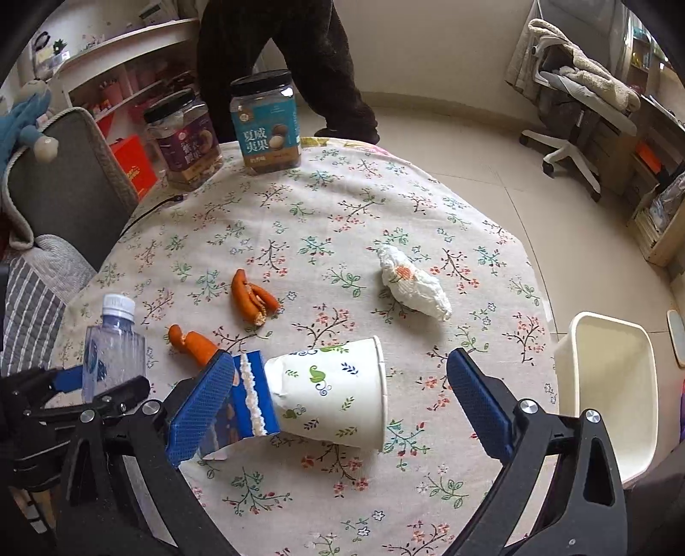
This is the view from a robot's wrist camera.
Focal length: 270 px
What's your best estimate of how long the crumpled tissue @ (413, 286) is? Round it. About 8 cm
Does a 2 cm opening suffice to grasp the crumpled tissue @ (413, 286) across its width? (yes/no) No
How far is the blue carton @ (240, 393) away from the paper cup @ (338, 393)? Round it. About 6 cm
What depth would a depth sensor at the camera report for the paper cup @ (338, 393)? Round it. About 15 cm
